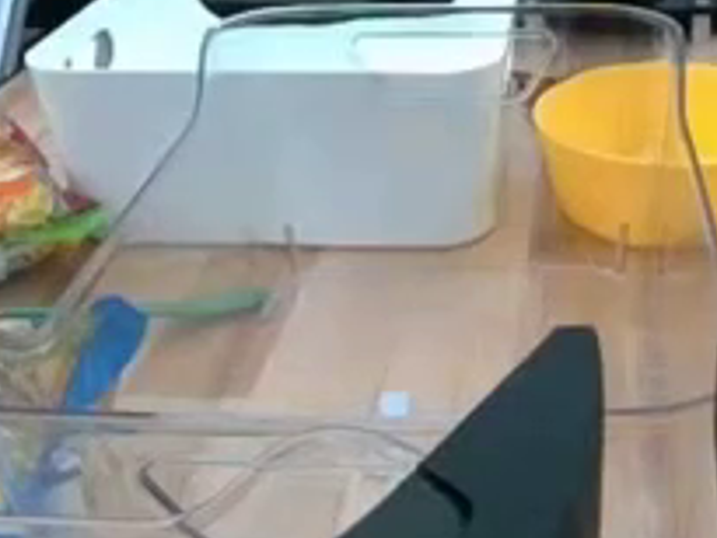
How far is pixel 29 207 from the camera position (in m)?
0.46

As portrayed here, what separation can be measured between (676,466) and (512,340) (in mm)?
87

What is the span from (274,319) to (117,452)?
8.5cm

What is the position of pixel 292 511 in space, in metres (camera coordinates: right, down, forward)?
(-0.018, 0.071, 0.350)

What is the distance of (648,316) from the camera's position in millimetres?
419

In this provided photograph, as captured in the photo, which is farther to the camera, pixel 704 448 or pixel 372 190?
pixel 372 190

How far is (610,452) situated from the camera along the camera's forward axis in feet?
1.17

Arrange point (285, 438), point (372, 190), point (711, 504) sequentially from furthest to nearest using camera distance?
point (372, 190) → point (285, 438) → point (711, 504)

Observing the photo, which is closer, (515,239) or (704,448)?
(704,448)

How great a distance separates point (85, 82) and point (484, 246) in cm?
17.1

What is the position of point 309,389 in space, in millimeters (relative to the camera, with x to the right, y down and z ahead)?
(-15, 41, 402)

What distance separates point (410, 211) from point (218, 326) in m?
0.09

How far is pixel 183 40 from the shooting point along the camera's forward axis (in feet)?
1.87

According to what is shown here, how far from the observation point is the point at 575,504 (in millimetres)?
71

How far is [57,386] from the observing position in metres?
0.34

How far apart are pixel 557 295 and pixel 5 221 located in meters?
0.21

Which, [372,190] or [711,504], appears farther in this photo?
[372,190]

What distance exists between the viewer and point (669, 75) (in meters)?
0.52

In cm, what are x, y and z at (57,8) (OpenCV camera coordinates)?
(-19.4, -17.3, 77.9)

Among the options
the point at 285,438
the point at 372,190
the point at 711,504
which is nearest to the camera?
the point at 711,504

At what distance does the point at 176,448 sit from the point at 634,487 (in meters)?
0.15

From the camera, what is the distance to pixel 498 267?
46.0 cm

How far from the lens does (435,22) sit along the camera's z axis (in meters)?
0.54
